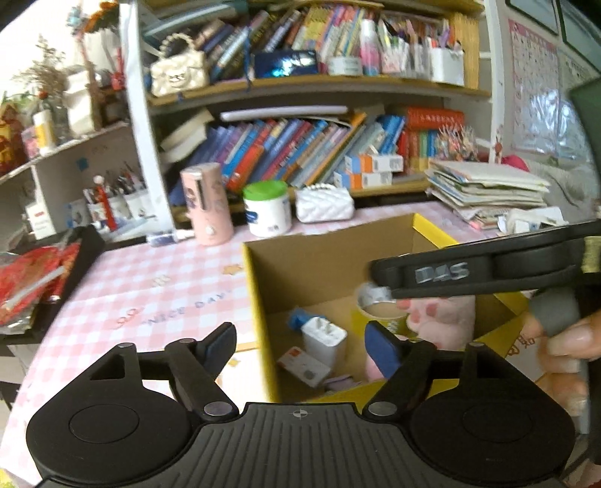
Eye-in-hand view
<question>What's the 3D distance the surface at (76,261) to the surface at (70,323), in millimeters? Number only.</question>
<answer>180</answer>
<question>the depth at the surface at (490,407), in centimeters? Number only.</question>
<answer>5.2</answer>
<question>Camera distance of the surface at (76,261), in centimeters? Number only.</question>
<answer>49.1</answer>
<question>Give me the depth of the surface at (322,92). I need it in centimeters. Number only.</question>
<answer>65.3</answer>
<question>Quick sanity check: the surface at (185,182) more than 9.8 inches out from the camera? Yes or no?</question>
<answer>yes</answer>
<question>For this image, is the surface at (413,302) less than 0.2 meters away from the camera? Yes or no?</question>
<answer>no</answer>
